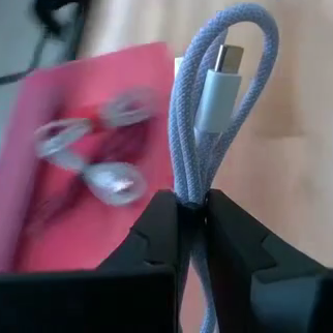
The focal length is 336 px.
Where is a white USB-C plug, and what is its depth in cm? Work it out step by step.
Position in the image: (220, 80)
Opposite edges: (210, 133), (231, 45)
Size in pixels = √((231 - 210)² + (133 - 45)²) = 90 px
True size ≈ 2.6 cm
Depth = focal length × true size / size in pixels = 336 × 2.6 / 90 = 9.7 cm
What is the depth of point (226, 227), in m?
0.081
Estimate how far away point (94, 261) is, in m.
0.304
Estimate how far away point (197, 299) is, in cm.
24.9
